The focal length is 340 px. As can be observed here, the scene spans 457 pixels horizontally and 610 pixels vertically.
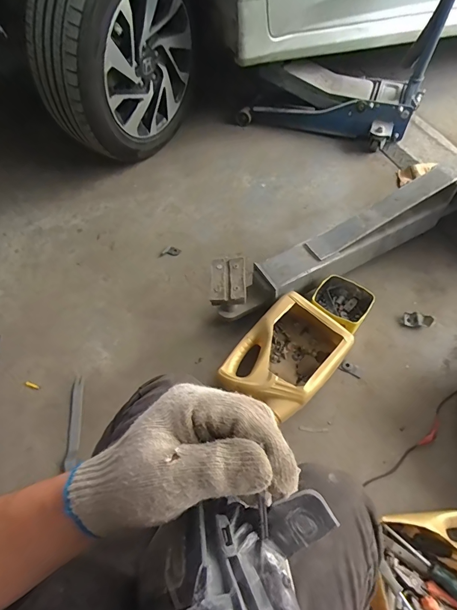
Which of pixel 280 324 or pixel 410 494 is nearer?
pixel 410 494

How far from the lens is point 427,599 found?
587 mm

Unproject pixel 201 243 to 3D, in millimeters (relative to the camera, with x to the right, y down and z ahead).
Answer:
(-86, -195, 1085)

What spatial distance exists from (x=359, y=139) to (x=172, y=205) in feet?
2.73

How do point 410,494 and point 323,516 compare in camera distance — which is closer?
point 323,516

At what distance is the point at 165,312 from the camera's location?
886 mm

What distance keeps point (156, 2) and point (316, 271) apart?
0.94 metres

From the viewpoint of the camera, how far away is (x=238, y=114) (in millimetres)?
1432

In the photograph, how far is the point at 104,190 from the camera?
120.0cm

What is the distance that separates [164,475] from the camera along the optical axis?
0.594 ft

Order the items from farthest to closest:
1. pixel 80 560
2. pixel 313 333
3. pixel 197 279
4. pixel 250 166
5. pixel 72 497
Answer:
1. pixel 250 166
2. pixel 197 279
3. pixel 313 333
4. pixel 80 560
5. pixel 72 497

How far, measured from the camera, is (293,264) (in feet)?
2.98

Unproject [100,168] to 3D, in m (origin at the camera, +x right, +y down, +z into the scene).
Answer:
(-0.463, -0.492, 1.235)

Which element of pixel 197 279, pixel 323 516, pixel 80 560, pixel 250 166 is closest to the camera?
pixel 323 516

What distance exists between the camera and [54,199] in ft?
3.99

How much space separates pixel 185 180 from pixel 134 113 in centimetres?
27.0

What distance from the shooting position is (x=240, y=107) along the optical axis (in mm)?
1430

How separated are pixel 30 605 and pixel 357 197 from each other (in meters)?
1.29

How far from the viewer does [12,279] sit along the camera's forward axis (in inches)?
41.22

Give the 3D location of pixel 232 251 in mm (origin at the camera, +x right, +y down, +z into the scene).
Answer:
(11, -166, 1063)

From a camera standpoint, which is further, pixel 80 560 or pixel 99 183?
pixel 99 183

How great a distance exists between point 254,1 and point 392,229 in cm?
81.3

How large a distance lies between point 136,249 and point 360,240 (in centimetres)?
65.4
